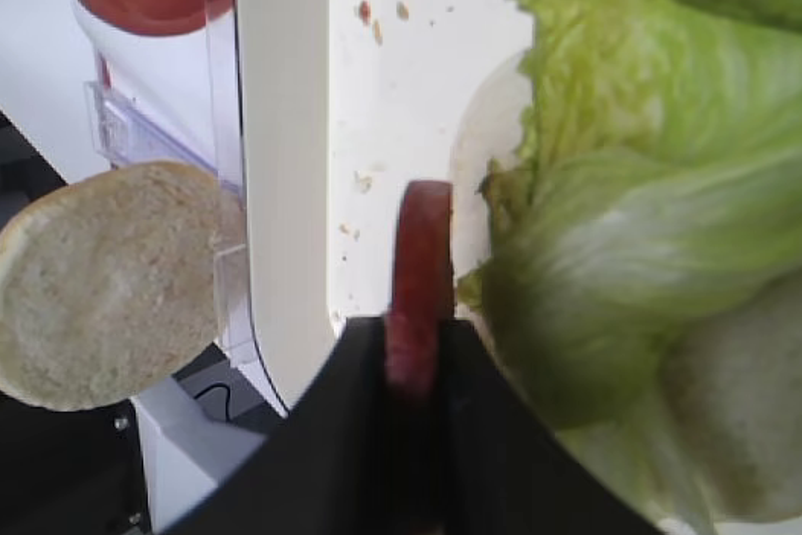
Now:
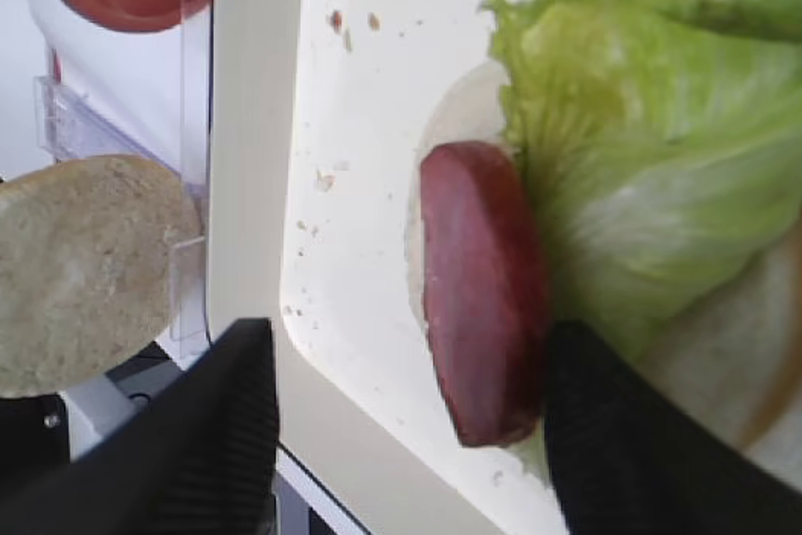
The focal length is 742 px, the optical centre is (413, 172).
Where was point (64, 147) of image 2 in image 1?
[118, 151]
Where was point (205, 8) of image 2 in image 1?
[229, 7]
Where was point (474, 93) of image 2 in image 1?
[509, 86]
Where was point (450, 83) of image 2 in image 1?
[485, 74]
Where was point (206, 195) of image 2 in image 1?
[245, 203]
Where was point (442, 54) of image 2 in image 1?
[476, 42]
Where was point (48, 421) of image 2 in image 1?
[117, 423]
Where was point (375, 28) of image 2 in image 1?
[405, 17]
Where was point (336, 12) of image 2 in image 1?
[363, 3]
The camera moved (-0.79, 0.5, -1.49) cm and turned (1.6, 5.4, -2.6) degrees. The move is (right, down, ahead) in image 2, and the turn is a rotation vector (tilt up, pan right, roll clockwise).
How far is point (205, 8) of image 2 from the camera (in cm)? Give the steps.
Match in image 1: (229, 7)
Lens distortion: small
With the camera's turn undone = (229, 7) rotated by (-1.6, -5.4, 2.6) degrees = (162, 14)
Shift in x = 162 - 205 = -43 px
Pixels from centre = 162 - 413 = -251 px
Depth = (focal length · move right - pixels from centre · move ahead) / shift = (742 · (-0.79) - (-251) · (-1.49)) / (-43) = (-586.18 - 373.99) / (-43) = -960.17 / (-43) = 22.3 cm
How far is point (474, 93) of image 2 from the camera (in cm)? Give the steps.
Match in image 1: (509, 86)
Lens distortion: small
With the camera's turn undone = (509, 86) rotated by (-1.6, -5.4, 2.6) degrees = (442, 110)
Shift in x = 442 - 474 = -32 px
Pixels from centre = 442 - 413 = 29 px
Depth = (focal length · move right - pixels from centre · move ahead) / shift = (742 · (-0.79) - 29 · (-1.49)) / (-32) = (-586.18 - (-43.21)) / (-32) = -542.97 / (-32) = 17.0 cm
